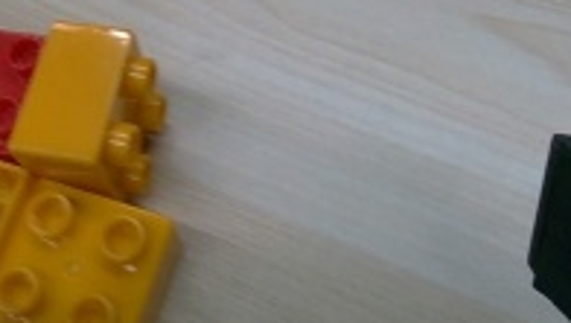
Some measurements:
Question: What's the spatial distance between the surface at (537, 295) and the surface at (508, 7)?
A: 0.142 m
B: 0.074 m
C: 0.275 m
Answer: B

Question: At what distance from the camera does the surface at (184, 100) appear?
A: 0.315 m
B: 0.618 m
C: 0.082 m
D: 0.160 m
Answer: D

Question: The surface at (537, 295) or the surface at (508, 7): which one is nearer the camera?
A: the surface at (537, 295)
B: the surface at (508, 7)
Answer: A

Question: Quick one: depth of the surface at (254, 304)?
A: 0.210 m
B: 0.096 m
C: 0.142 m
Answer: C

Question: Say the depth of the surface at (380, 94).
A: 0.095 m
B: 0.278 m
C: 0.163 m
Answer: C

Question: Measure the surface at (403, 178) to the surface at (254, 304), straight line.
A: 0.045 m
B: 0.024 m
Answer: A

